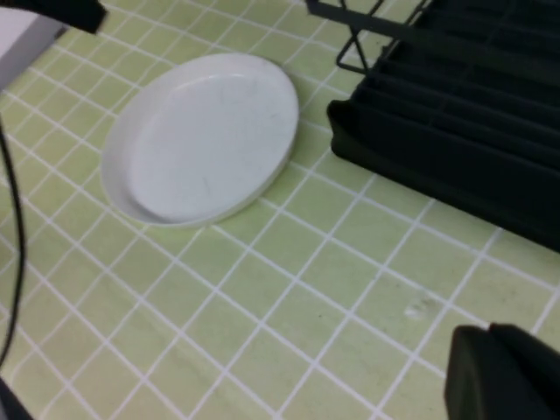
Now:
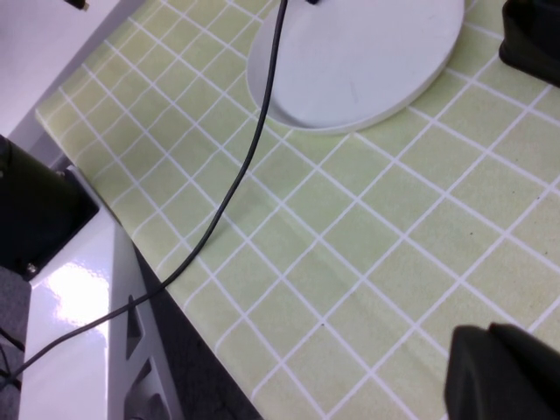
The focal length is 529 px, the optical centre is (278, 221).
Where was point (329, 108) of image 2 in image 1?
[185, 200]
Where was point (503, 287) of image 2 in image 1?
[351, 366]
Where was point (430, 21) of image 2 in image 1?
[271, 118]
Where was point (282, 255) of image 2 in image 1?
[143, 354]
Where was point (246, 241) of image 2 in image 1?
[104, 343]
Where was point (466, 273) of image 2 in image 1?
[319, 356]
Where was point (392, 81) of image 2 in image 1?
[242, 173]
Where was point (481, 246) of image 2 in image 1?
[330, 327]
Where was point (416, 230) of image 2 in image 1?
[272, 316]
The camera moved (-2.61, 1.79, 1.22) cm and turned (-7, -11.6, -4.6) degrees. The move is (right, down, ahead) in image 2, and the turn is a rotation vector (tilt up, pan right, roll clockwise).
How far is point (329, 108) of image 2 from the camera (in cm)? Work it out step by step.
Same point in image 1: (185, 200)
Lens distortion: small
Without the rotation = (185, 200) rotated by (7, 11.6, 4.6) degrees = (297, 132)
Disparity in x = 297 - 329 = -32 px
Pixels from centre = 297 - 278 = 19 px
Depth = (focal length × move right - pixels from centre × move ahead) / disparity = (529 × (-2.61) - 19 × 1.22) / (-32) = (-1380.69 - 23.18) / (-32) = -1403.87 / (-32) = 43.9 cm
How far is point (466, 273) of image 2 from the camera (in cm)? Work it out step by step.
Same point in image 1: (319, 356)
Lens distortion: small
Without the rotation = (319, 356) rotated by (7, 11.6, 4.6) degrees = (419, 299)
Disparity in x = 419 - 466 = -47 px
Pixels from centre = 419 - 278 = 141 px
Depth = (focal length × move right - pixels from centre × move ahead) / disparity = (529 × (-2.61) - 141 × 1.22) / (-47) = (-1380.69 - 172.02) / (-47) = -1552.71 / (-47) = 33.0 cm
